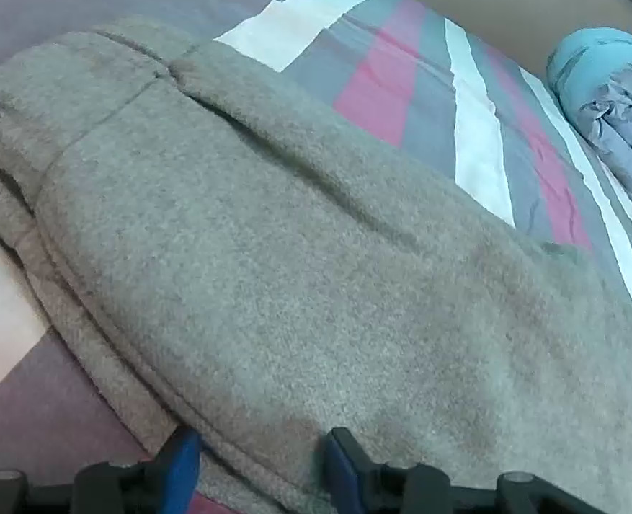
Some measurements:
> Which is farther out, point [368, 64] or point [447, 15]?
a) point [368, 64]
b) point [447, 15]
b) point [447, 15]
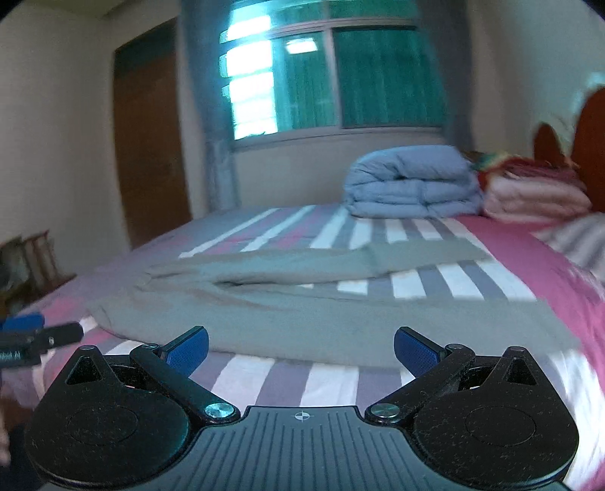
> Which is farther out, point [536, 246] or point [174, 95]?
a) point [536, 246]
b) point [174, 95]
b) point [174, 95]
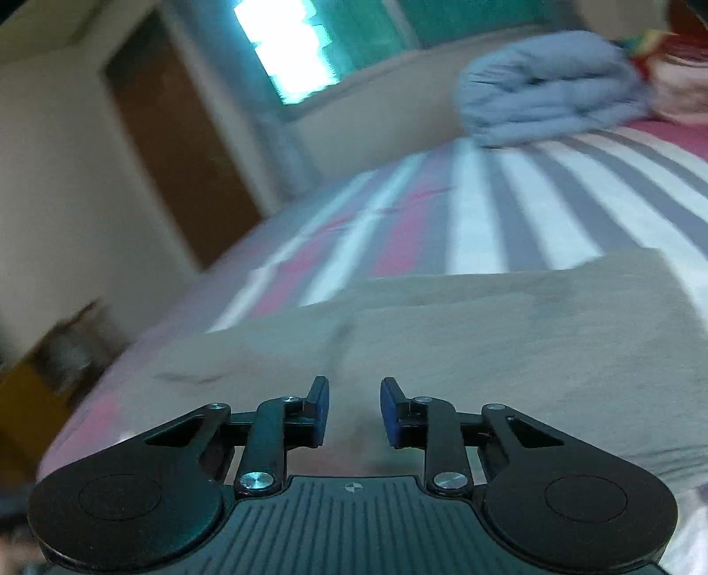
> Which is farther out, point [379, 80] or point [476, 272]?
a) point [379, 80]
b) point [476, 272]
a) point [379, 80]
